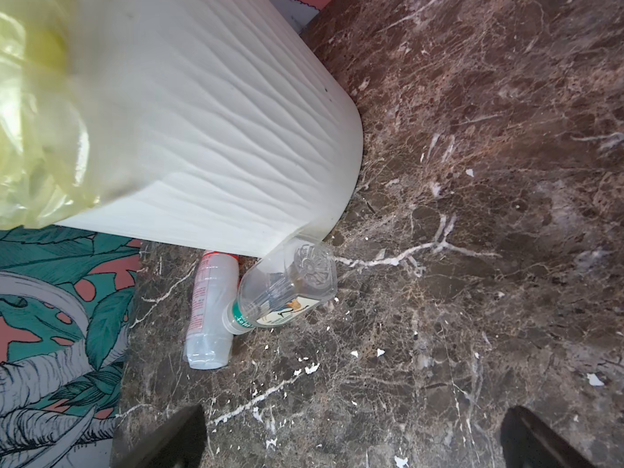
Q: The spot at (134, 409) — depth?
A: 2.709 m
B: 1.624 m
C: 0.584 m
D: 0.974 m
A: C
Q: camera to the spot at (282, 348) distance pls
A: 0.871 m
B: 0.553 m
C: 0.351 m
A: C
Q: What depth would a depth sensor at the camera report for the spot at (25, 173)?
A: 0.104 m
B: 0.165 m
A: B
